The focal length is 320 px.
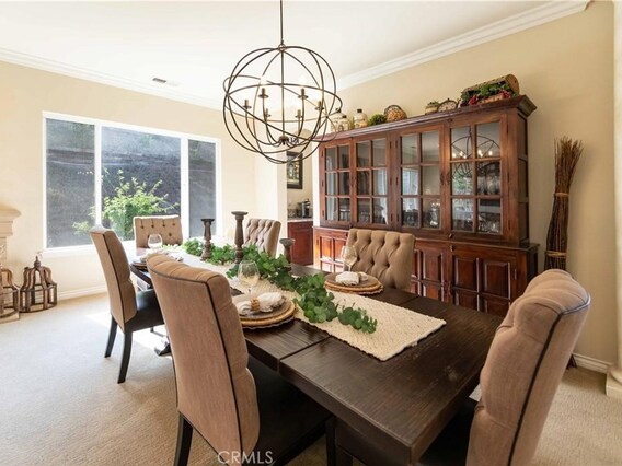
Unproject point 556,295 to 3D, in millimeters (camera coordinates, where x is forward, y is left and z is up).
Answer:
(815, -597, -154)

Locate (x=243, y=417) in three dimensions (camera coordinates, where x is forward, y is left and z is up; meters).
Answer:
(1.02, 0.21, -0.58)

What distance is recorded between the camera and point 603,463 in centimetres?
163

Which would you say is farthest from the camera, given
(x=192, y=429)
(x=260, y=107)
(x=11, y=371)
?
(x=260, y=107)

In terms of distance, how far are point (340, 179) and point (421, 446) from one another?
3145mm

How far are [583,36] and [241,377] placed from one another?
336 centimetres

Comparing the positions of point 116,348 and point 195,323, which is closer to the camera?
point 195,323

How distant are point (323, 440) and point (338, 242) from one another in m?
2.15

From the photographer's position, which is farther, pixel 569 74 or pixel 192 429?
pixel 569 74

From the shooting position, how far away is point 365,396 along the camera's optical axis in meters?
0.90

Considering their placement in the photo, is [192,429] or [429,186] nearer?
[192,429]

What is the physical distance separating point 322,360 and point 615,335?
103 inches

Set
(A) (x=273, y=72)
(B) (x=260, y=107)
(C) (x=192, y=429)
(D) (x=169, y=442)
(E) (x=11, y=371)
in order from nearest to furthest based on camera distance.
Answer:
(C) (x=192, y=429) → (D) (x=169, y=442) → (E) (x=11, y=371) → (A) (x=273, y=72) → (B) (x=260, y=107)

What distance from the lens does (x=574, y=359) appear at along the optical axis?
2606 mm

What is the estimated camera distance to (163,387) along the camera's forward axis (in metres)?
2.15

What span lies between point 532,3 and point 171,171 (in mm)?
4555

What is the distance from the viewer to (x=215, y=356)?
0.99 metres

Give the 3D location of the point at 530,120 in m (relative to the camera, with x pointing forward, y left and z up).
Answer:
(2.79, -1.83, 0.94)

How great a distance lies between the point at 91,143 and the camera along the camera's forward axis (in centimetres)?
408

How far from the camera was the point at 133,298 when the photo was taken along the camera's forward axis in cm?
214

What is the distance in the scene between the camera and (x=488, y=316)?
1484 millimetres

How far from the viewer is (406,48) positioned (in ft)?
10.9

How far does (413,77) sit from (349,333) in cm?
316
